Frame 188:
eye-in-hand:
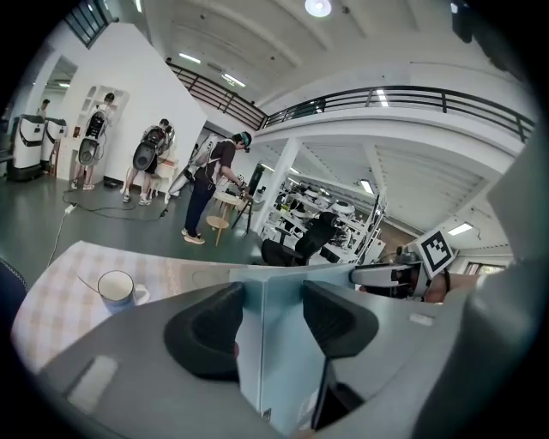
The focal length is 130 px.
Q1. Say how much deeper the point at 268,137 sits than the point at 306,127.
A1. roughly 123 cm

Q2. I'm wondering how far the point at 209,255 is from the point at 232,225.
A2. roughly 127 cm

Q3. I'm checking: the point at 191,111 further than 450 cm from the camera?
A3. no

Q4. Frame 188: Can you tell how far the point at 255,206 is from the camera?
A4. roughly 271 cm

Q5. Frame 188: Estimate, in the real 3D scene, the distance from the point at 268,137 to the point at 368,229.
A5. roughly 367 cm

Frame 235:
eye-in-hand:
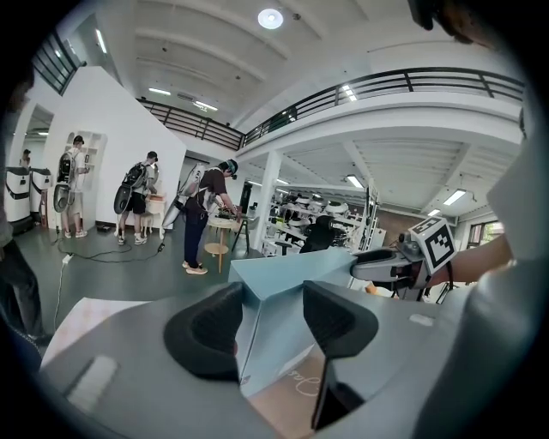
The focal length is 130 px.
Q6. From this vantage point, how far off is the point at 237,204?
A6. roughly 612 cm

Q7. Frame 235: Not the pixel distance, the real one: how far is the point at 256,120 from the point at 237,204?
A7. roughly 456 cm

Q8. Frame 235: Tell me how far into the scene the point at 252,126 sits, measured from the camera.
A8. roughly 630 cm

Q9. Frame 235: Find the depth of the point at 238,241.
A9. roughly 329 cm

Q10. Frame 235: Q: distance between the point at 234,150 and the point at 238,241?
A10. roughly 357 cm

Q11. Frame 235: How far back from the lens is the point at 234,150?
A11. roughly 459 cm

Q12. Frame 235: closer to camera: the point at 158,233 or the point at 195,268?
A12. the point at 195,268

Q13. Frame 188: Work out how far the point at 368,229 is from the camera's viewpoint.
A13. roughly 133 cm

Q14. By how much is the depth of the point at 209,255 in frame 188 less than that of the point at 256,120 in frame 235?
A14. 422 cm

